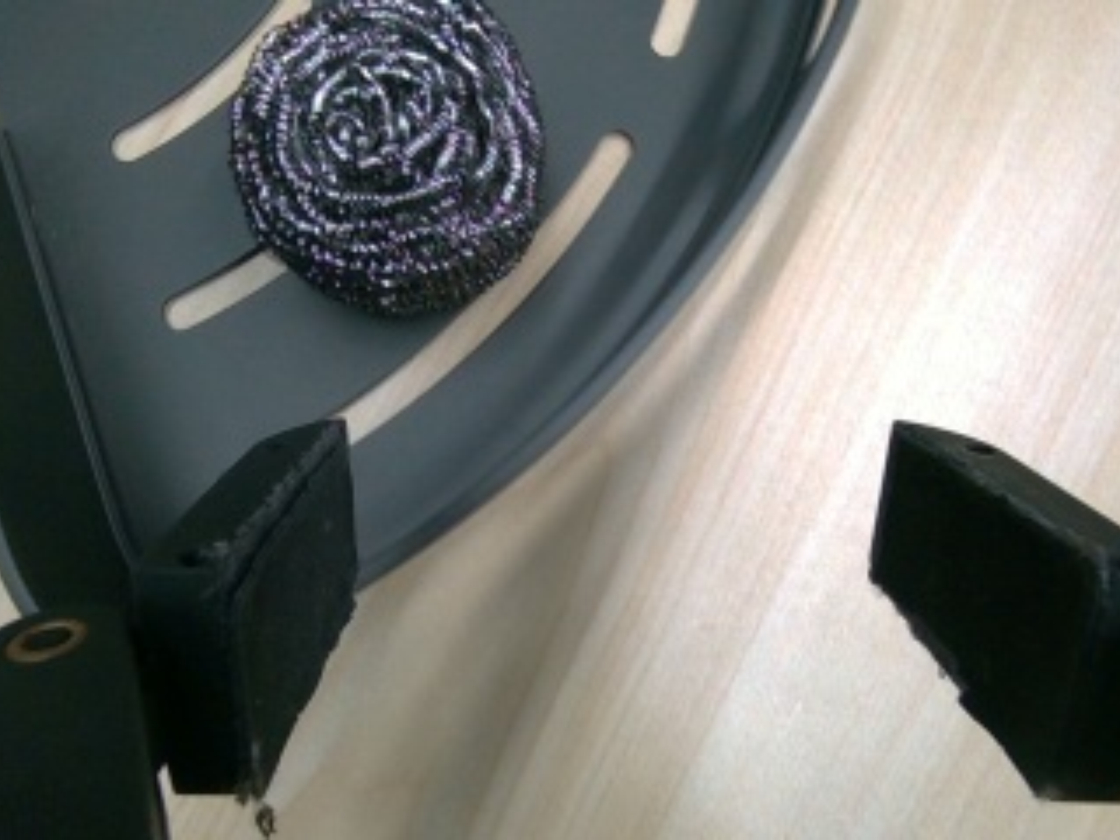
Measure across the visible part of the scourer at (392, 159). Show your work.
Actual size: about 5.5 cm
Endpoints: (232, 159), (540, 159)
Size in pixels = 540 - 232 = 308 px
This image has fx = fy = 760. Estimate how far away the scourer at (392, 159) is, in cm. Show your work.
Distance = focal length * actual size / size in pixels = 760 * 5.5 / 308 = 13.6 cm
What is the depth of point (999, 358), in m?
0.169
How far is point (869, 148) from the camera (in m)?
0.172
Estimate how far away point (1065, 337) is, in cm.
17.0
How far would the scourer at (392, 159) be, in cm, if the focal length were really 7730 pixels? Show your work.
Distance = focal length * actual size / size in pixels = 7730 * 5.5 / 308 = 138.0 cm
